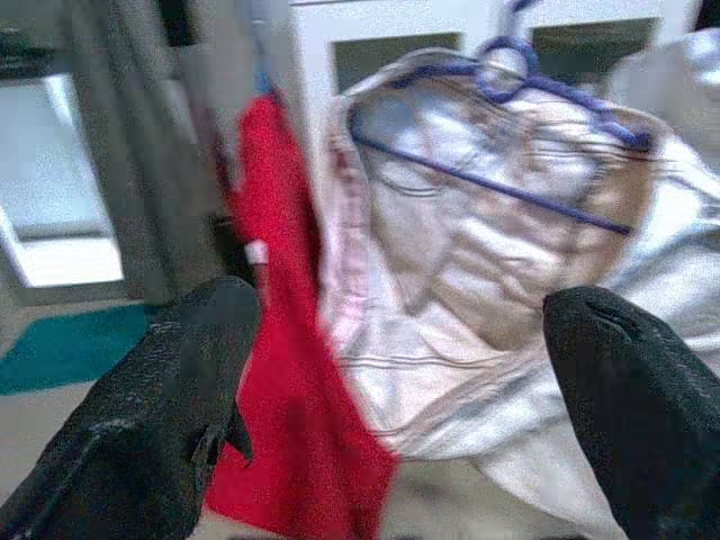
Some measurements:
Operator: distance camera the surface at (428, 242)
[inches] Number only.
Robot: 17.5
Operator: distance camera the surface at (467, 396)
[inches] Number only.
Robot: 12.5
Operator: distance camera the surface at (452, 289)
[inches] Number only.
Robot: 17.5
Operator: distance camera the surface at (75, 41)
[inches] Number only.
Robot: 37.5
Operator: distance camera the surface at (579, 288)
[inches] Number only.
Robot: 3.8
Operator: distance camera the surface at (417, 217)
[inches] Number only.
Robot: 17.2
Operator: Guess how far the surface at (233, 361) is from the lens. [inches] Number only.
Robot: 3.4
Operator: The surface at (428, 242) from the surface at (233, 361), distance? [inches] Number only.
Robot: 14.6
